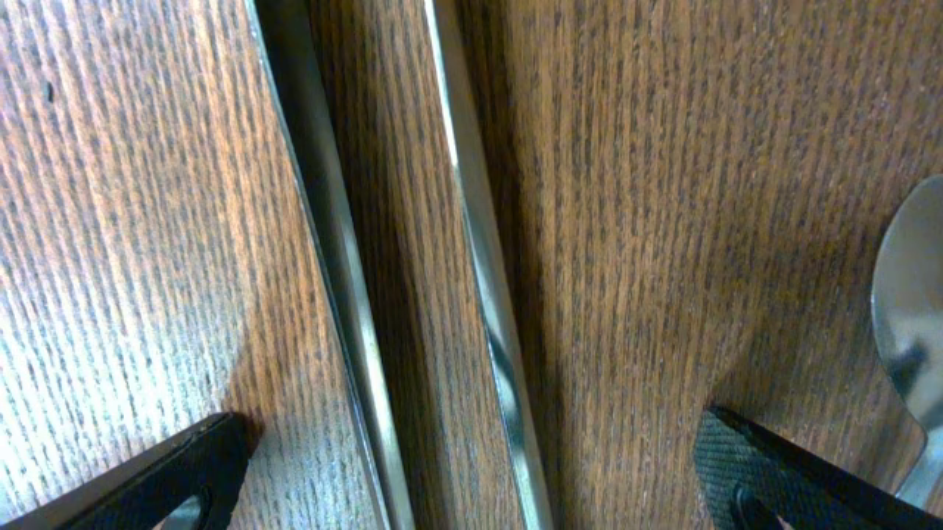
range to the metal spoon seen at (x=908, y=270) from gripper tips ... 8.5 centimeters
